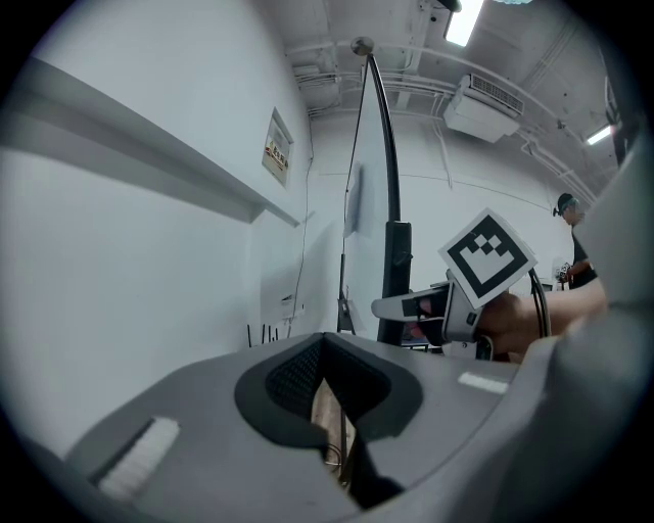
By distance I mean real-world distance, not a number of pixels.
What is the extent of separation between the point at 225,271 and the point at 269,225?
48.9 centimetres

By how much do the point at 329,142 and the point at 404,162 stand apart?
101.9 centimetres

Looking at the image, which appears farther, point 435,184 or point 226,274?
point 435,184

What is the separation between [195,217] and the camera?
60.4 centimetres

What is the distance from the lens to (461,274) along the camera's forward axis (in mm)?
103

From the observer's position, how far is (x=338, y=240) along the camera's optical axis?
1.723 metres

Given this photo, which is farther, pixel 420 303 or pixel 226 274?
pixel 226 274

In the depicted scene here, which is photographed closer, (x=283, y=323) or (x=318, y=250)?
(x=283, y=323)

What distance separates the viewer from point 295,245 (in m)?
1.716

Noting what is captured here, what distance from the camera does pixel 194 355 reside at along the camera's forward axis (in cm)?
56.8

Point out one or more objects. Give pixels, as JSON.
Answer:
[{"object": "whiteboard", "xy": [354, 203]}]

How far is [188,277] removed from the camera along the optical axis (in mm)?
584

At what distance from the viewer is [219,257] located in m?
0.788

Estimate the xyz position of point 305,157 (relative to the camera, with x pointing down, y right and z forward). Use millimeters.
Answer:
(-1224, -247, 1641)

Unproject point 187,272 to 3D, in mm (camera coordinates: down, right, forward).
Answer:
(58, -644, 577)

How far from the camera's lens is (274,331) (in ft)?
4.106

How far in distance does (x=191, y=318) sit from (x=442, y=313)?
927 millimetres

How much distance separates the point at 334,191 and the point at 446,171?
61.96 inches
